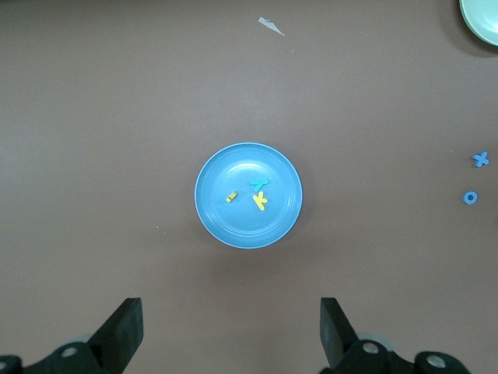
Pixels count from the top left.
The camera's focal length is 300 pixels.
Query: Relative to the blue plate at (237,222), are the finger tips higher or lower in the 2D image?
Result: lower
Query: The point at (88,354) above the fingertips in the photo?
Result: no
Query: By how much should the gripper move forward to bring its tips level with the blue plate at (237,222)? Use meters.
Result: 0.409 meters
